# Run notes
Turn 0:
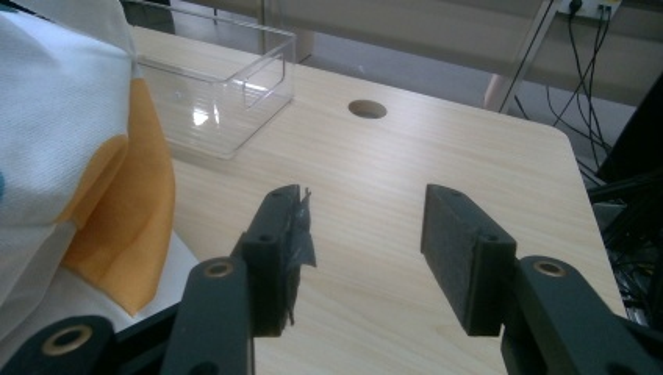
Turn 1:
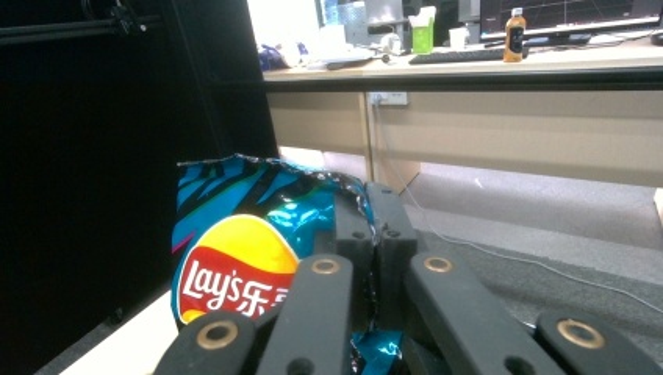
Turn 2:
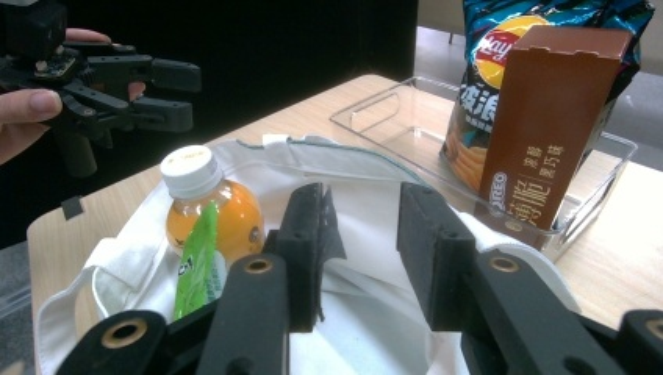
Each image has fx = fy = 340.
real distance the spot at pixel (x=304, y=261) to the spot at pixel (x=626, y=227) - 0.379 m
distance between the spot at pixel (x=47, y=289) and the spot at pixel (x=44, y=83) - 0.219 m
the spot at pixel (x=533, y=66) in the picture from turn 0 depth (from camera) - 1.370 m
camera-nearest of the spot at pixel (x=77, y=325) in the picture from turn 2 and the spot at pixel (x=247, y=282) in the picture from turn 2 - the spot at pixel (x=247, y=282) in the picture from turn 2
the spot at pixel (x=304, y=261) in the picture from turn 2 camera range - 0.074 m
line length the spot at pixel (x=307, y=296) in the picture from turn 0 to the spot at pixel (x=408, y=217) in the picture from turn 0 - 0.115 m
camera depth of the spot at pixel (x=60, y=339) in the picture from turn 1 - 1.110 m
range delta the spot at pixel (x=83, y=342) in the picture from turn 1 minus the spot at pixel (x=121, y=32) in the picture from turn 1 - 0.161 m
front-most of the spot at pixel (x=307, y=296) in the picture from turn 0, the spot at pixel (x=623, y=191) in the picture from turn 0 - the spot at pixel (x=307, y=296) in the picture from turn 0
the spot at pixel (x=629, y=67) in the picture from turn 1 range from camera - 0.656 m
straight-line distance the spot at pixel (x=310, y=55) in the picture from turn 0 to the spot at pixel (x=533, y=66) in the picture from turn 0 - 1.347 m
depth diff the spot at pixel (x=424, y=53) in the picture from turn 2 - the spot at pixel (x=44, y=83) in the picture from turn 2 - 2.184 m
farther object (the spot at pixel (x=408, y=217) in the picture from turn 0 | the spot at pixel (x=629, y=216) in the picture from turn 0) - the spot at pixel (x=629, y=216) in the picture from turn 0
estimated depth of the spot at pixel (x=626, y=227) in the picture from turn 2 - 0.321 m
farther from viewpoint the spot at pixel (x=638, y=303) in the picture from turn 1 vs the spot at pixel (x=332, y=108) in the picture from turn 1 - the spot at pixel (x=332, y=108) in the picture from turn 1
